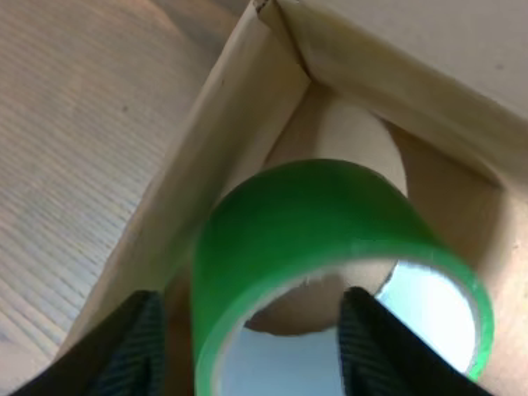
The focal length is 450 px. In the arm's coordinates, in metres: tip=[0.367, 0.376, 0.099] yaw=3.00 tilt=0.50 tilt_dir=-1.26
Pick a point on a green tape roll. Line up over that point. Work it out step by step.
Green tape roll: pixel (314, 215)
Spot straight below the gripper: (263, 302)
Offset right in the image ~ 0.011 m
Offset up in the image ~ 0.020 m
Image right, in the arm's axes = (cos(yaw), sin(yaw)) = (cos(3.00), sin(3.00)) = (-0.990, 0.141)
Image up, in the arm's axes = (-sin(yaw), cos(yaw)) = (-0.141, -0.990)
Move = offset right * image right + offset up * image up = 0.011 * (-0.990, 0.141) + 0.020 * (-0.141, -0.990) = (-0.014, -0.018) m
Goal = tip + move = (0.367, 0.376) + (-0.014, -0.018) = (0.353, 0.358) m
Length of the move = sqrt((-0.014)**2 + (-0.018)**2) = 0.023 m
Lined up to begin with (within 0.02 m)? 0.023 >= 0.02, so no
